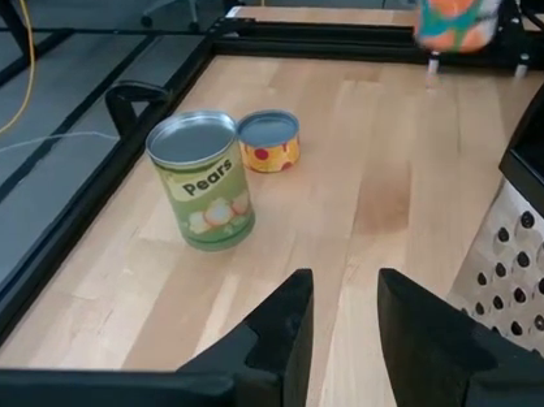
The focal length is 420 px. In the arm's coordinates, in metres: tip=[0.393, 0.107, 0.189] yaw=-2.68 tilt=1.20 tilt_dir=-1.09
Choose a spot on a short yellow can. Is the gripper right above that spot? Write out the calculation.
Short yellow can: pixel (270, 142)
Going straight down, the gripper lands: below the image
Error right in the image ~ -0.052 m
Error up in the image ~ 0.280 m
Image right, in the arm's axes = (cos(yaw), sin(yaw)) = (cos(-2.68), sin(-2.68)) = (-0.895, -0.445)
Image up, in the arm's axes = (-sin(yaw), cos(yaw)) = (0.445, -0.895)
Move = error right * image right + error up * image up = -0.052 * (-0.895, -0.445) + 0.280 * (0.445, -0.895) = (0.171, -0.227) m
Goal = tip + move = (0.393, 0.107) + (0.171, -0.227) = (0.564, -0.120) m
Length of the move = sqrt(0.171**2 + (-0.227)**2) = 0.284 m
Lined up (within 0.02 m)? 0.284 >= 0.02, so no
